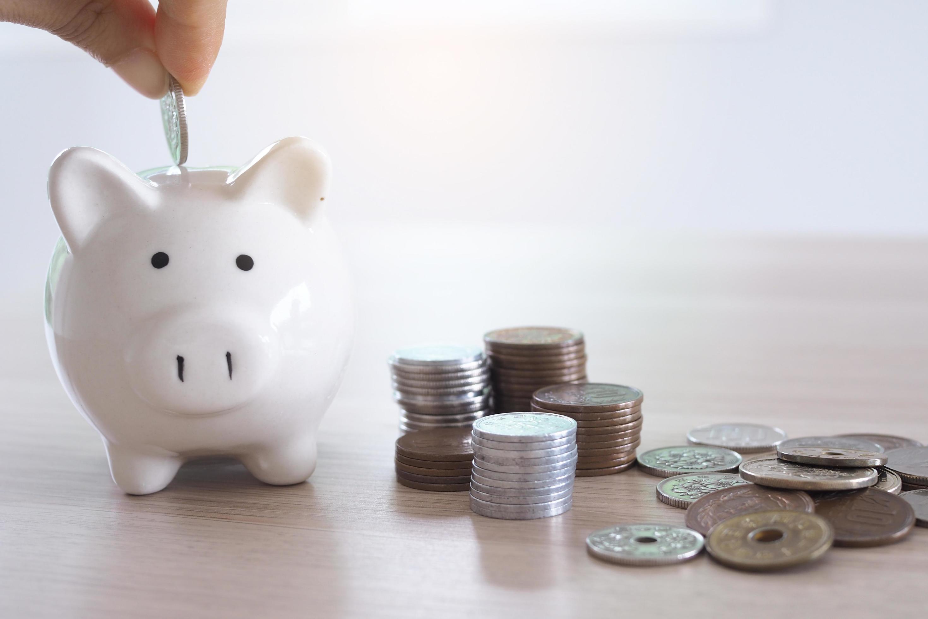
- At what distance from the camera does the piggy bank ear near (x=92, y=192) appear?
1: 11 inches
2: 48 inches
3: 22 inches
4: 102 inches
- 1
- Checking: how far is the silver coin near (x=806, y=476) from my camera right now?
1: 10 inches
2: 5 inches
3: 21 inches
- 1
- Compute the depth of the white piggy bank near (x=199, y=310) in camera coordinates.
1: 89 inches
2: 10 inches
3: 21 inches
4: 43 inches
- 2
- camera distance: the point at (x=184, y=200) less than the point at (x=561, y=353)?
1: Yes
2: No
- 1
- Less than 6 inches between the lens and the copper coin near (x=742, y=504)?
1: No
2: Yes
- 1
- Can you tell if the point at (x=97, y=213) is closer to the camera than the point at (x=471, y=408)?
1: Yes
2: No
- 1
